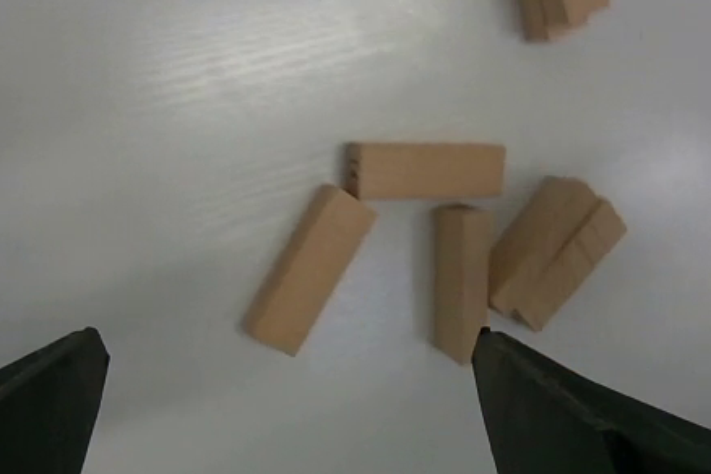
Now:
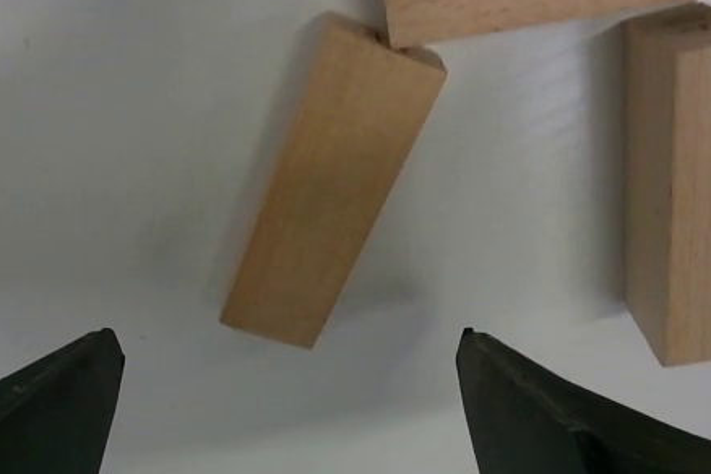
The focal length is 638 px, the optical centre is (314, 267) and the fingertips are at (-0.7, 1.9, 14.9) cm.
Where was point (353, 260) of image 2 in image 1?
[323, 304]
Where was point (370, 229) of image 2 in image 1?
[334, 288]
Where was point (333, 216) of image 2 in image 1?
[319, 276]
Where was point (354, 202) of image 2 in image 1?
[330, 269]
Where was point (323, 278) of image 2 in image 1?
[309, 311]
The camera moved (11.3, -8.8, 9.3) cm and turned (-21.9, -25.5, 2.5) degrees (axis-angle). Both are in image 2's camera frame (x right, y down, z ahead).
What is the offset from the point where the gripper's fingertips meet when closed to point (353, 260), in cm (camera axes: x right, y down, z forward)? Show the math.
In image 1: (323, 304)
Lens distortion: small
Corrected for the turn = (323, 304) rotated by (21.9, 25.5, -2.5) degrees = (639, 29)
Disparity in x = 639 - 353 = 286 px
Pixels from centre = 639 - 314 = 325 px
Depth = (focal length * move right - pixels from centre * move ahead) / disparity = (638 * 11.3 - 325 * 9.3) / 286 = (7209.4 - 3022.5) / 286 = 4186.9 / 286 = 14.6 cm
Right of the camera = (x - centre x) * depth / focal length = (353 - 314) * 14.6 / 638 = 0.9 cm
Down from the camera = (y - centre y) * depth / focal length = (260 - 267) * 14.6 / 638 = -0.2 cm
From the fingertips = (right, down, depth) - fingertips = (0.9, -0.2, 14.6) - (-0.7, 1.9, 14.9) = (1.6, -2.1, -0.3) cm
Would the fingertips close on that exact spot? maybe
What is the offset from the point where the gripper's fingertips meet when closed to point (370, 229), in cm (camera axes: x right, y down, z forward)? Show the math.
In image 1: (334, 288)
Lens distortion: small
Corrected for the turn = (334, 288) rotated by (21.9, 25.5, -2.5) degrees = (655, 7)
Disparity in x = 655 - 370 = 285 px
Pixels from centre = 655 - 314 = 341 px
Depth = (focal length * move right - pixels from centre * move ahead) / disparity = (638 * 11.3 - 341 * 9.3) / 285 = (7209.4 - 3171.3) / 285 = 4038.1 / 285 = 14.2 cm
Right of the camera = (x - centre x) * depth / focal length = (370 - 314) * 14.2 / 638 = 1.2 cm
Down from the camera = (y - centre y) * depth / focal length = (229 - 267) * 14.2 / 638 = -0.8 cm
From the fingertips = (right, down, depth) - fingertips = (1.2, -0.8, 14.2) - (-0.7, 1.9, 14.9) = (1.9, -2.7, -0.7) cm
Would the fingertips close on that exact spot? no
